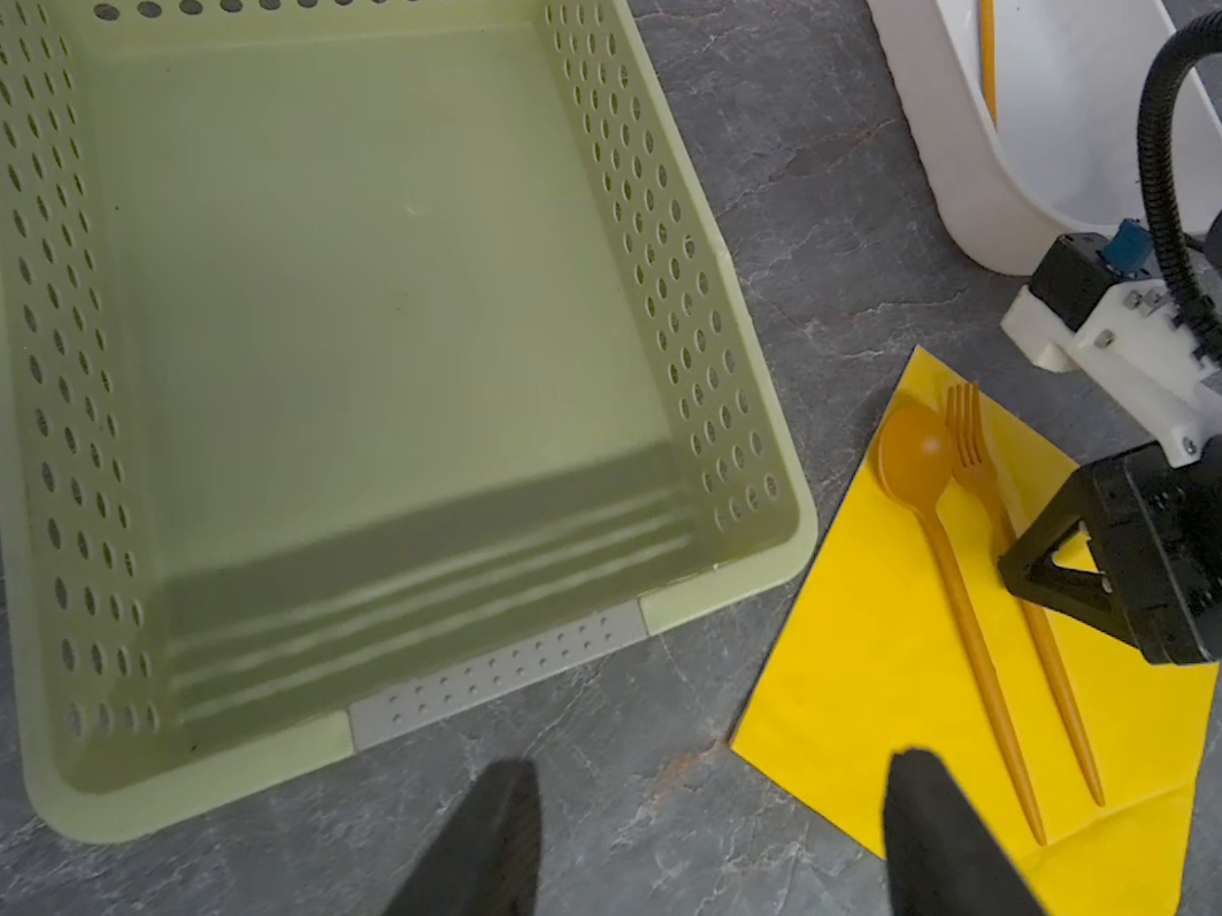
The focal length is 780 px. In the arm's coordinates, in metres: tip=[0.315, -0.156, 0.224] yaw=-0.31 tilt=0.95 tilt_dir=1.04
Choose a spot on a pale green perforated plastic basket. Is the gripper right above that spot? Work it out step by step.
Pale green perforated plastic basket: pixel (390, 423)
Spot straight below the gripper: (519, 787)
Offset right in the image ≈ -0.062 m
Offset up in the image ≈ 0.120 m
Image right, in the arm's axes = (cos(yaw), sin(yaw)) = (cos(-0.31), sin(-0.31)) = (0.952, -0.305)
Image up, in the arm's axes = (-sin(yaw), cos(yaw)) = (0.305, 0.952)
Move = offset right × image right + offset up × image up = -0.062 × (0.952, -0.305) + 0.120 × (0.305, 0.952) = (-0.022, 0.133) m
Goal = tip + move = (0.315, -0.156) + (-0.022, 0.133) = (0.293, -0.023) m
Distance to move = √((-0.022)² + 0.133²) = 0.135 m
Lined up (within 0.02 m)? 0.135 ≥ 0.02, so no
